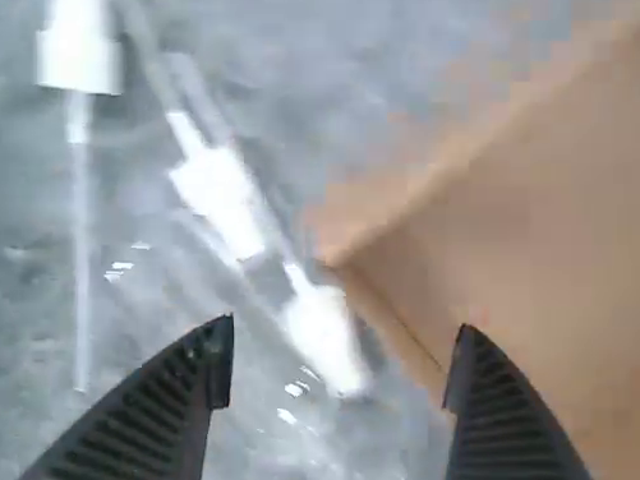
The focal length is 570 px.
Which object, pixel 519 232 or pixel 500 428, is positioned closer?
pixel 500 428

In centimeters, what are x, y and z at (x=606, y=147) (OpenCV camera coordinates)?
(10.2, -3.3, 21.2)

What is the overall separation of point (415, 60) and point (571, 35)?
0.053 m

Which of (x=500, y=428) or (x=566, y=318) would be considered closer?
(x=500, y=428)

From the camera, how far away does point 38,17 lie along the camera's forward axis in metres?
0.188

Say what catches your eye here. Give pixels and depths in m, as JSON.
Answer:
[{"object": "cardboard box", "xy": [540, 258], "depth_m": 0.220}]

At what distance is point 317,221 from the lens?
0.212m

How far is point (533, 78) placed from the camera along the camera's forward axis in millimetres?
204

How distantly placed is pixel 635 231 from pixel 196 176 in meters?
0.164

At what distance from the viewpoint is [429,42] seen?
0.655 feet

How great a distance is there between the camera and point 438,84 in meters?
0.203

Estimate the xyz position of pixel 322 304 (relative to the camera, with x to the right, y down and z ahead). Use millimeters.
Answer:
(1, 24, 215)

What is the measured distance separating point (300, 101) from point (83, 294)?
10.8 cm

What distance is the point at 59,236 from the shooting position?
208 millimetres

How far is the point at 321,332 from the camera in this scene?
0.215 meters

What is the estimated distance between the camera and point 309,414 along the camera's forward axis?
0.764 ft

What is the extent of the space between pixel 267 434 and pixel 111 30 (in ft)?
0.535
